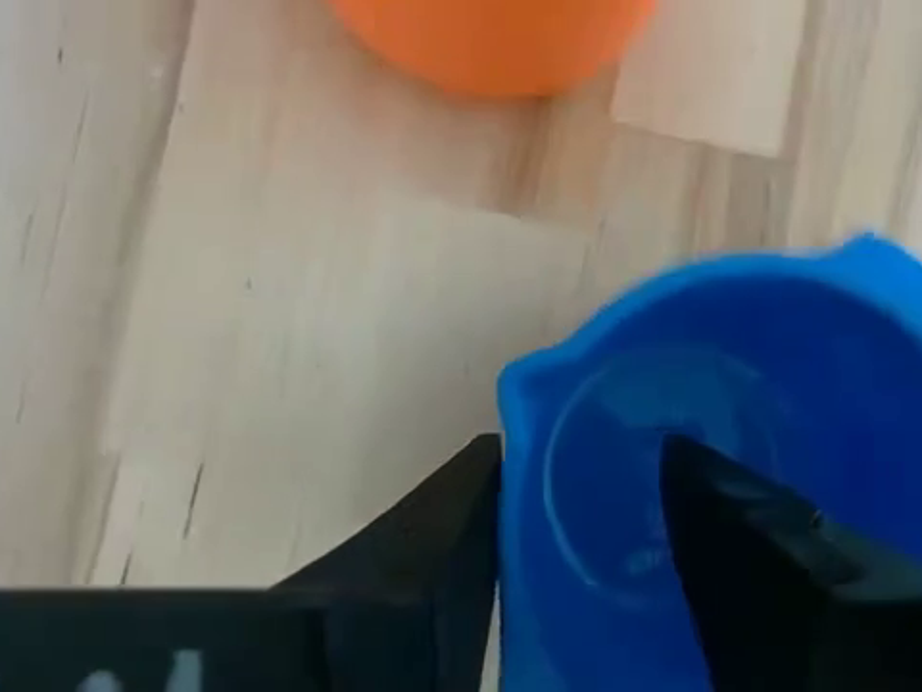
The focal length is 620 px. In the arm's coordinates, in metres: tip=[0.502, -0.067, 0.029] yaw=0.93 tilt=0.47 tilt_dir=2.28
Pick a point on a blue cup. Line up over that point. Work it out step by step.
Blue cup: pixel (765, 452)
Where the gripper would land: (579, 453)
Gap right in the image ≈ 0.037 m
Gap up in the image ≈ 0.000 m
Image right, in the arm's axes = (cos(yaw), sin(yaw)) = (cos(0.93), sin(0.93)) = (0.598, 0.802)
Image up, in the arm's axes = (-sin(yaw), cos(yaw)) = (-0.802, 0.598)
Move = gap right × image right + gap up × image up = 0.037 × (0.598, 0.802) + 0.000 × (-0.802, 0.598) = (0.022, 0.030) m
Goal = tip + move = (0.502, -0.067) + (0.022, 0.030) = (0.524, -0.037) m
Distance to move = √(0.022² + 0.030²) = 0.037 m
Lined up already (within 0.02 m)? 0.037 ≥ 0.02, so no
